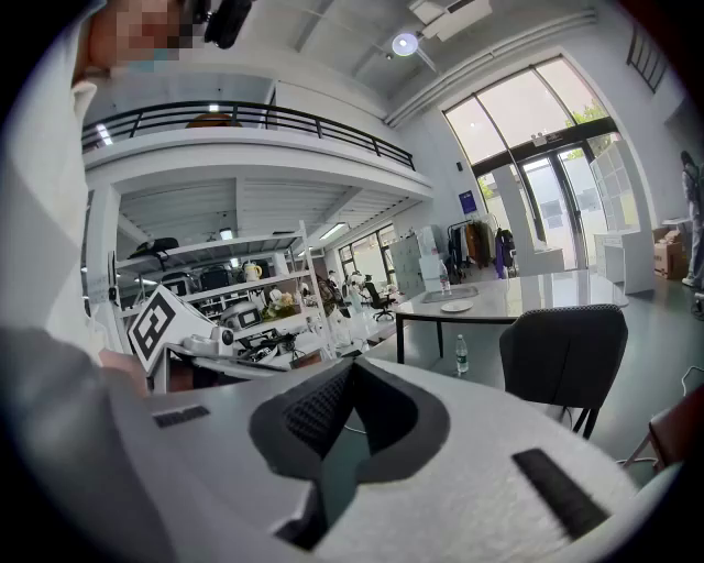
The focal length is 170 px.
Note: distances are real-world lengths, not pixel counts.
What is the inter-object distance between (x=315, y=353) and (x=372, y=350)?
736 millimetres

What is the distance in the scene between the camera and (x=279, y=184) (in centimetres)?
230.1

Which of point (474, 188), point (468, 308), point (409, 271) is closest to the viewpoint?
point (468, 308)

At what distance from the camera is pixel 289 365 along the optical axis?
150.0 cm

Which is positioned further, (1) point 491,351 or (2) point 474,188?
(2) point 474,188

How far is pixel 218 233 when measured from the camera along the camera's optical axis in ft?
9.324

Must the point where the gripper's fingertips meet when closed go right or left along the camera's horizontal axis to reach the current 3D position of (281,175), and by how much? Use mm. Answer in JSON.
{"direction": "left", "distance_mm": 869}

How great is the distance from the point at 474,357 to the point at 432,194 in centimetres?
370.7

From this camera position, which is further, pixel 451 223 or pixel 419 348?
pixel 451 223

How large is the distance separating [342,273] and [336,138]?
4.059 meters

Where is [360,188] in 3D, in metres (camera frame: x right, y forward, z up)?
(0.117, 2.794, 1.558)

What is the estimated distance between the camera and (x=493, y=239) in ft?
8.328

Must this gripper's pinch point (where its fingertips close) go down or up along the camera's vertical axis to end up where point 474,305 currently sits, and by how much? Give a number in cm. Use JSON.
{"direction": "down", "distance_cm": 9.6}

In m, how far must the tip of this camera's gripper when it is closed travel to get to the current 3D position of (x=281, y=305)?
1.593

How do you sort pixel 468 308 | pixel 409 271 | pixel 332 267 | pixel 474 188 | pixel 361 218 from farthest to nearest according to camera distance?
pixel 332 267 > pixel 361 218 > pixel 409 271 > pixel 474 188 > pixel 468 308

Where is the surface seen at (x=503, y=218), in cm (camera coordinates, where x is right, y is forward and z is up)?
(322.5, 275.4, 122.1)

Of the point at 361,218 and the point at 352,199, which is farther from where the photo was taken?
the point at 361,218

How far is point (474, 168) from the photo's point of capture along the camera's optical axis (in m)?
2.872

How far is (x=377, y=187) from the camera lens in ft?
8.873

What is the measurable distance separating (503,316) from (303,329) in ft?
7.094

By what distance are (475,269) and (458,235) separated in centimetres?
81.8

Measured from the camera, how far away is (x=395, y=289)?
15.814 feet

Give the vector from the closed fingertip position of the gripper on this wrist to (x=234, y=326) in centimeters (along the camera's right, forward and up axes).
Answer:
(-110.1, 121.1, -42.6)

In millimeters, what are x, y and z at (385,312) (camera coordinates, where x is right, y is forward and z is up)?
(818, 4154, -979)

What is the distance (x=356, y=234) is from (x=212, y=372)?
18.575 ft

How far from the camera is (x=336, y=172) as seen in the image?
6.612 ft

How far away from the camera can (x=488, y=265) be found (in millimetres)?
2807
